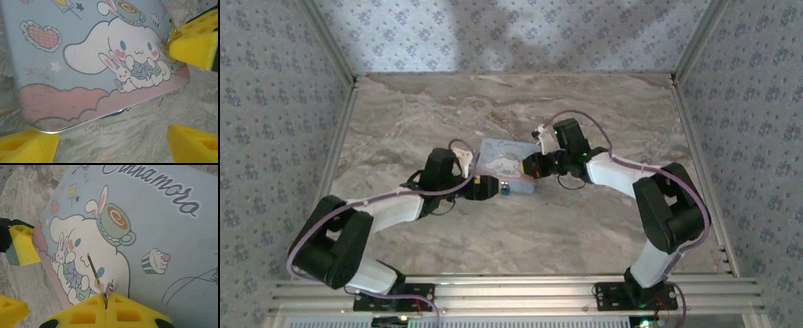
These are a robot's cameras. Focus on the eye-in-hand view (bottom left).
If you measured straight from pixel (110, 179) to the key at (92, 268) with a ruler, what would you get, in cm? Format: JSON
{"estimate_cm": 6.8}
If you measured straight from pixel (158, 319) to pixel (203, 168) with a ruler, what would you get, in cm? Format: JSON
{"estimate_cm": 15.0}
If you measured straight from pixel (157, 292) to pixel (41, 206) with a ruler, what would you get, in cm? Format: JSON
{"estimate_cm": 31.6}
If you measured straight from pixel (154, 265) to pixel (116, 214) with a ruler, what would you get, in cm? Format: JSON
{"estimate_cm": 4.4}
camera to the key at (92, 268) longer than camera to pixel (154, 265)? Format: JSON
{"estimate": true}
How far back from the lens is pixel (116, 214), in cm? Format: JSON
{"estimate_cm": 10.9}
